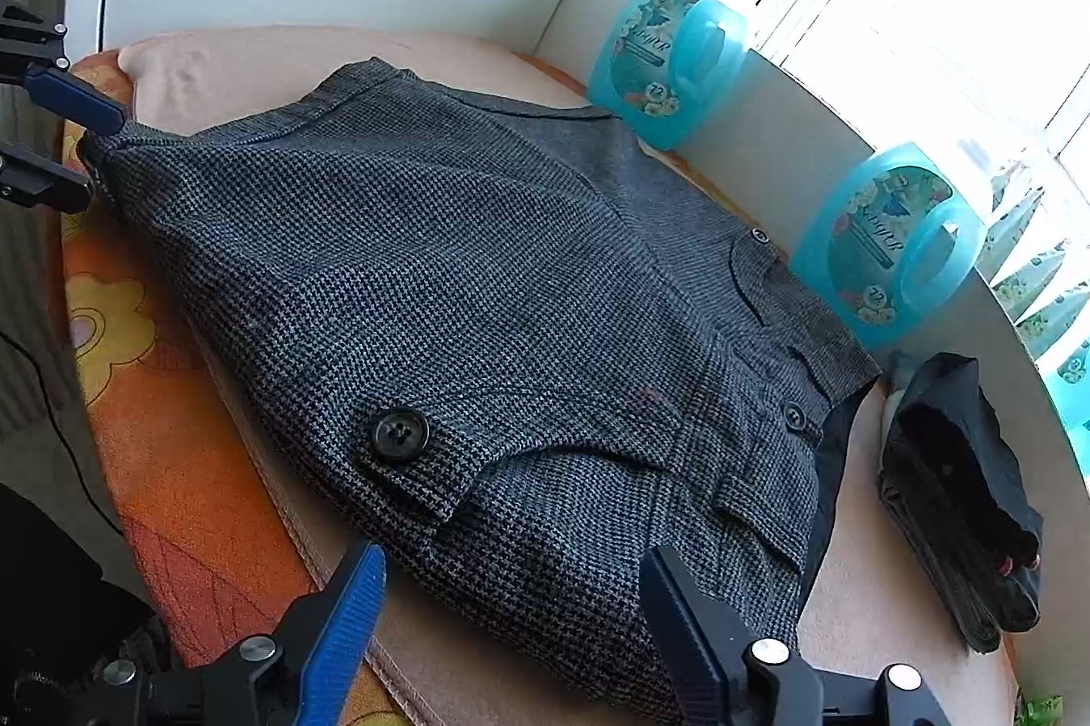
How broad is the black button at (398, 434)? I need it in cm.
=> Approximately 1.7 cm
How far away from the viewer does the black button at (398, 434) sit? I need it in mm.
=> Approximately 142 mm
